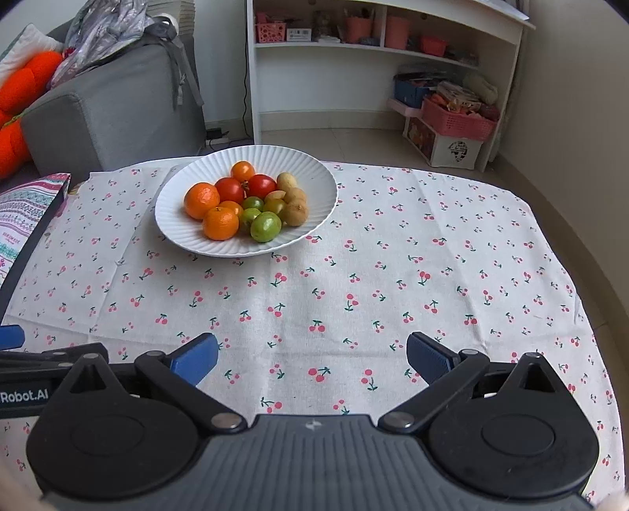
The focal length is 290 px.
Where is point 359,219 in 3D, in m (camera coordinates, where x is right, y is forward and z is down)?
(0.059, 0.355, -0.060)

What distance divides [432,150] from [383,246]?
38.18 inches

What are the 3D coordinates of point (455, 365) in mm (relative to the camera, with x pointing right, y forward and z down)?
(48, 87, 33)

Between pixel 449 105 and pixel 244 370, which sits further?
pixel 449 105

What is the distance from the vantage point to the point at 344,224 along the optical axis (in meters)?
0.348

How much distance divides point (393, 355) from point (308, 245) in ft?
0.491

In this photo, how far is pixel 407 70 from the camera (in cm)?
108.1

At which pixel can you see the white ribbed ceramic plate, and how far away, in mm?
[188, 235], 282 mm

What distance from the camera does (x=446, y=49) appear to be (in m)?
0.886

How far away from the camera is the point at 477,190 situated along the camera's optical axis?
408mm

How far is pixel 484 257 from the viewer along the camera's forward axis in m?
0.314

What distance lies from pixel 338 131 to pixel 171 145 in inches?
31.98

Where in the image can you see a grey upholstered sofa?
[114,105]

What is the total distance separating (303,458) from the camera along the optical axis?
46 mm

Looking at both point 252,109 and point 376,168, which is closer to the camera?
point 376,168

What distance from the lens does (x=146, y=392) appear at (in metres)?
0.076

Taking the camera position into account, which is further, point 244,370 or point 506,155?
point 506,155

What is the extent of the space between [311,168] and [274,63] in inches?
40.57

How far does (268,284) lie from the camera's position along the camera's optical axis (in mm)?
289
